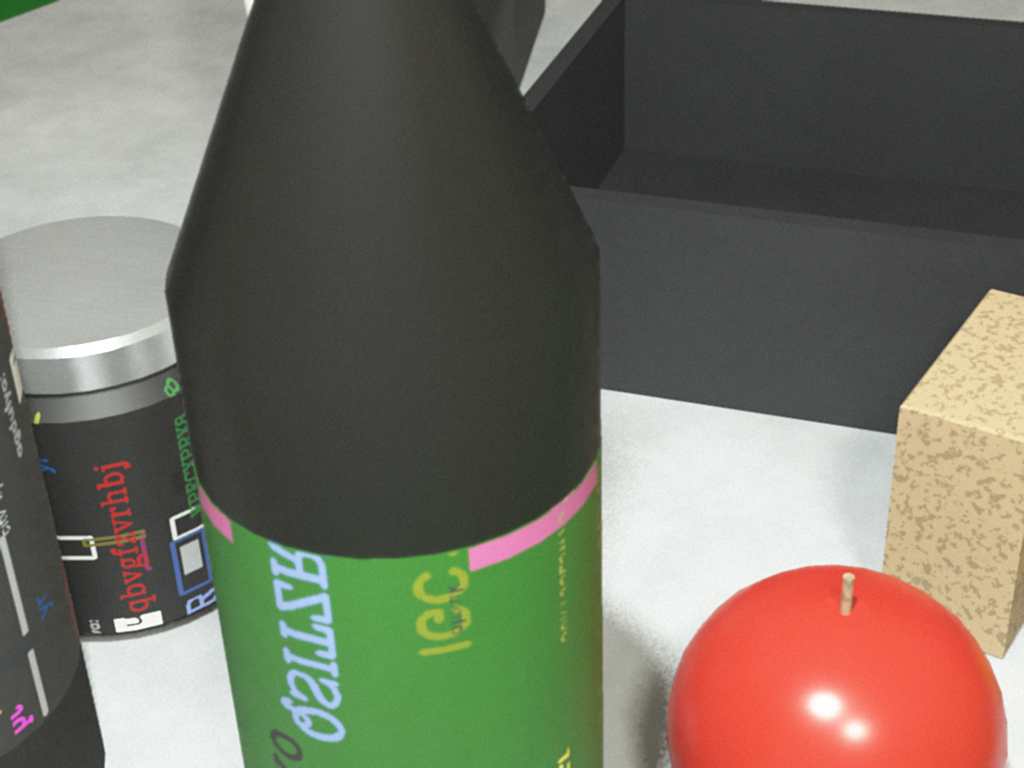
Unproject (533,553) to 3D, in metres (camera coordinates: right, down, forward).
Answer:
(0.004, 0.030, 0.291)

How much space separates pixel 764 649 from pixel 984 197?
0.39 metres

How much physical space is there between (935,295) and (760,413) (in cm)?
7.7

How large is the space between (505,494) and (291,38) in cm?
8.2

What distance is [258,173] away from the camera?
26.1cm

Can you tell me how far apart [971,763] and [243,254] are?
0.21 m

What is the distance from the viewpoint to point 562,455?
0.941ft

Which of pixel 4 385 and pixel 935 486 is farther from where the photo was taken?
pixel 935 486

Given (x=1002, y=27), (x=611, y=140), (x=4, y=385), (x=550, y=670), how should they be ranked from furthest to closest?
(x=611, y=140)
(x=1002, y=27)
(x=4, y=385)
(x=550, y=670)

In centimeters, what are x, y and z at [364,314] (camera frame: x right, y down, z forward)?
(-2.3, -1.1, 25.9)

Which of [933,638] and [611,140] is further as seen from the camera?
[611,140]

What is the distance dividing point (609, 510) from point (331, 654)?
0.25 meters

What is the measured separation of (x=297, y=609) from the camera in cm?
29.1

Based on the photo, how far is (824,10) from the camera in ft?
2.29

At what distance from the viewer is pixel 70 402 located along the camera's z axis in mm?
447

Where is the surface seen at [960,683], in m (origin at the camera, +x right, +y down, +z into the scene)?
(0.100, 0.067, 0.373)

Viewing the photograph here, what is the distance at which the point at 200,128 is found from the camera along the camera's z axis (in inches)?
31.60

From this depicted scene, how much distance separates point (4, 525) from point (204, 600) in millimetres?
122

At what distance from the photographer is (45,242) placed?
0.49 m

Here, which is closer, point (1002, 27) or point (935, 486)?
point (935, 486)

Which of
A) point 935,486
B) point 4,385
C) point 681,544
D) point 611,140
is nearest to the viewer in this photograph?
point 4,385

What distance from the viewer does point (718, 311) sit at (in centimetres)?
56.4

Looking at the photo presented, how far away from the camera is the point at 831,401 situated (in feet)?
1.86
